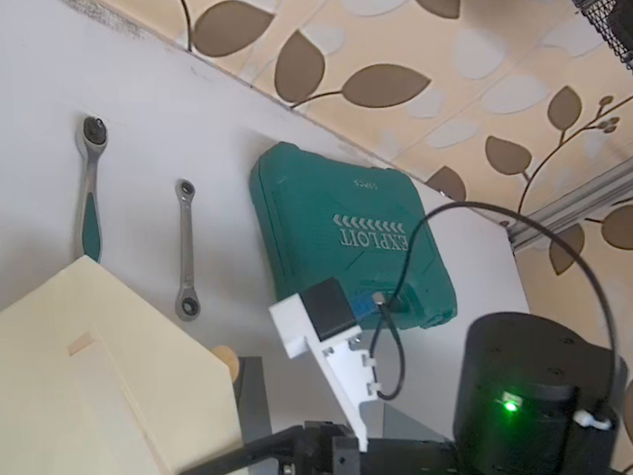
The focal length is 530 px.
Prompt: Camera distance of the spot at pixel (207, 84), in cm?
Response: 62.0

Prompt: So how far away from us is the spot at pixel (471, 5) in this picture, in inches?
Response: 25.6

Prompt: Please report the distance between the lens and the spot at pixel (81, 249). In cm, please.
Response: 41.6

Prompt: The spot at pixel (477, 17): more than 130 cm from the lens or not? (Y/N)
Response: N

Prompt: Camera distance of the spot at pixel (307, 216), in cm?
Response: 54.2

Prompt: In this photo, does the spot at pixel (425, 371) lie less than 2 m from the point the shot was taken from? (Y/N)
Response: Y

